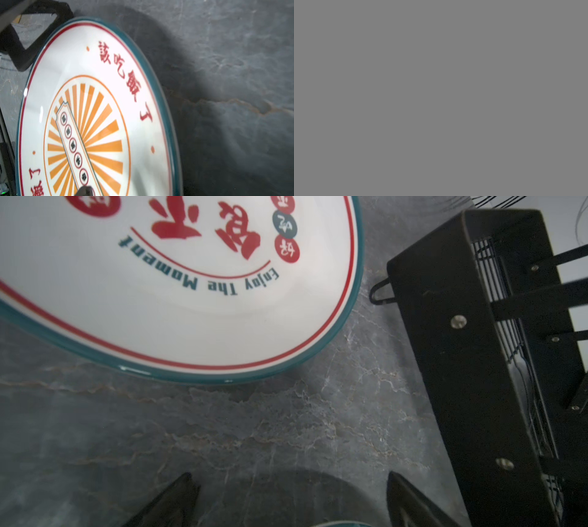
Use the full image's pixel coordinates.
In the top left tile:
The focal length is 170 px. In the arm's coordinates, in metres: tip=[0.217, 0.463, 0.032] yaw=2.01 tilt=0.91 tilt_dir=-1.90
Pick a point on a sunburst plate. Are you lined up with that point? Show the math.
Sunburst plate: at (98, 141)
Spot straight below the gripper: (135, 190)
Error right in the image ≈ -0.037 m
Error up in the image ≈ 0.023 m
Image right, in the arm's axes = (cos(yaw), sin(yaw)) = (cos(2.01), sin(2.01)) = (-0.425, 0.905)
Image up, in the arm's axes = (-sin(yaw), cos(yaw)) = (-0.905, -0.425)
Move = error right * image right + error up * image up = -0.037 * (-0.425, 0.905) + 0.023 * (-0.905, -0.425) = (-0.005, -0.043) m
Target = tip + move = (0.217, 0.463) + (-0.005, -0.043) = (0.212, 0.420) m
Distance to move = sqrt((-0.005)^2 + (-0.043)^2) = 0.043 m
Lined up (within 0.02 m)? 0.043 >= 0.02, so no
